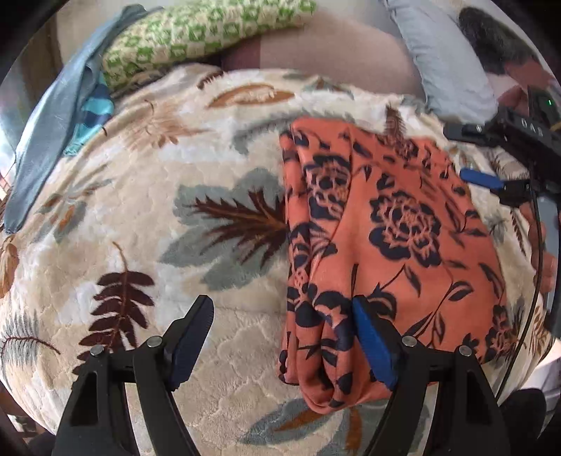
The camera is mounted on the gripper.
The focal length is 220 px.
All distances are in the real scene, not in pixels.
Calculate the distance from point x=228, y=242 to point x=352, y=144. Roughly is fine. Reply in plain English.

The distance from point x=228, y=242 to point x=352, y=144 is 14 centimetres.

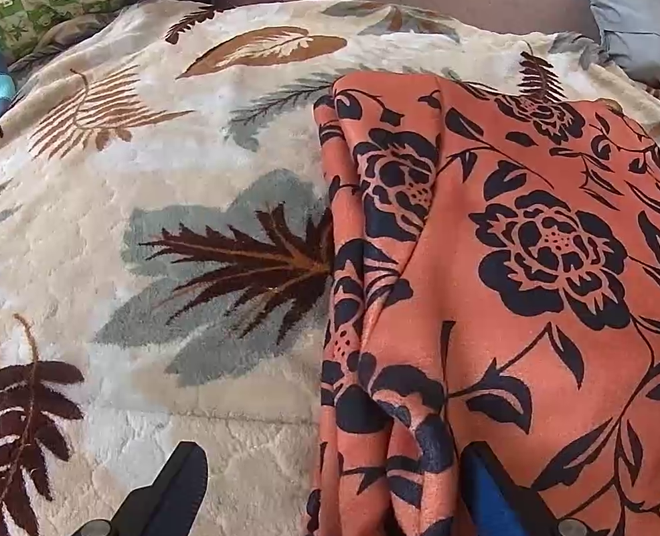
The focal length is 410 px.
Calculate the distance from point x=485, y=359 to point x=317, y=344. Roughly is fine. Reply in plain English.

The distance from point x=485, y=359 to point x=317, y=344 is 8 centimetres.

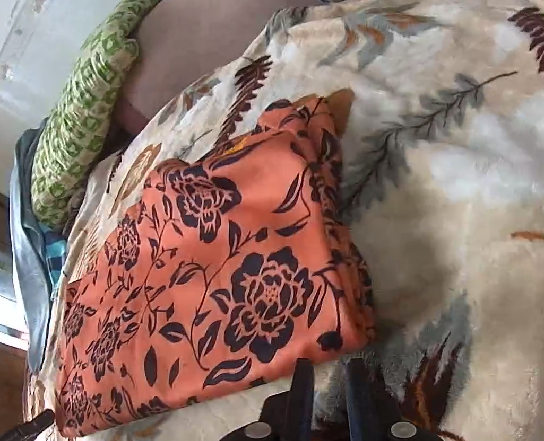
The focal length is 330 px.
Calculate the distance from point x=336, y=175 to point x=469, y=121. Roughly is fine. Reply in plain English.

The distance from point x=336, y=175 to point x=469, y=121 is 11 centimetres.

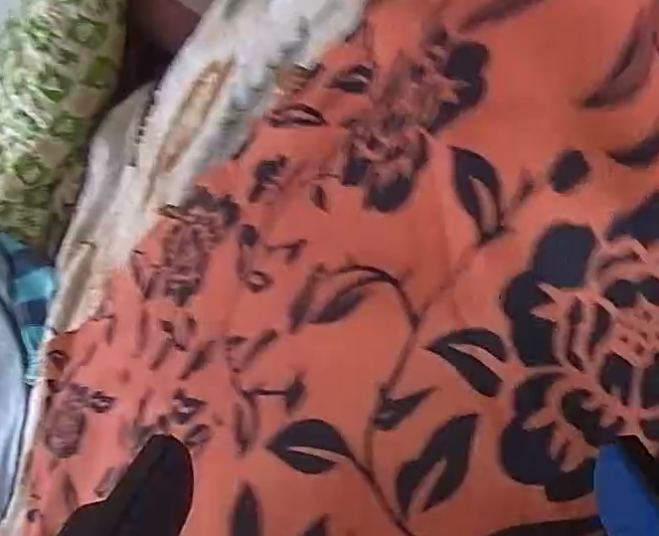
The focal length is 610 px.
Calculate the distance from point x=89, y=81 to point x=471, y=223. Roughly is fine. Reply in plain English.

The distance from point x=89, y=81 to point x=471, y=223 is 61 centimetres.

